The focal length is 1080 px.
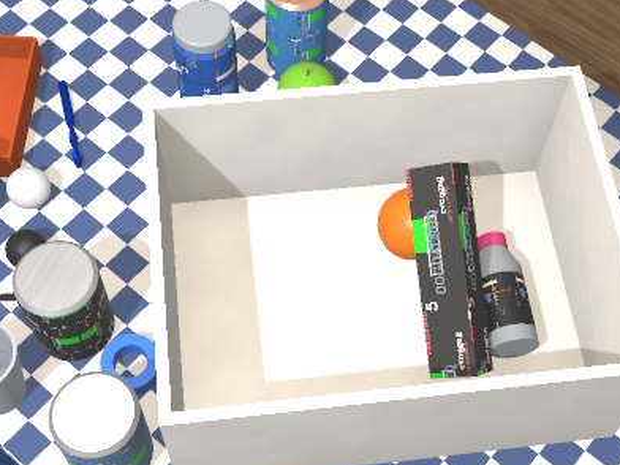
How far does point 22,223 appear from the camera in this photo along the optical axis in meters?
1.087

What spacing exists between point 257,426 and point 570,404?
0.860ft

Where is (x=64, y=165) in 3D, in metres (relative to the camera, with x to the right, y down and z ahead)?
(-0.255, -0.070, 1.121)

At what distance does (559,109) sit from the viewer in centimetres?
102.7

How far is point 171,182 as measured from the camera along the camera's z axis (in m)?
1.063

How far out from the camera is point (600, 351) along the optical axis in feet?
3.196

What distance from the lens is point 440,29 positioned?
1.218 metres

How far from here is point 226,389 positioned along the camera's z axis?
1.004m

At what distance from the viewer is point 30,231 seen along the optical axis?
41.08 inches

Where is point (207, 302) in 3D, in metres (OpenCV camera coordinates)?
(-0.099, 0.068, 1.046)

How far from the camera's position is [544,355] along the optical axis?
3.369 ft

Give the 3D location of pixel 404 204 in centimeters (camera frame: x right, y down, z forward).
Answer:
(9.0, -2.6, 102.1)

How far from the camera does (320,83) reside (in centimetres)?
111.0
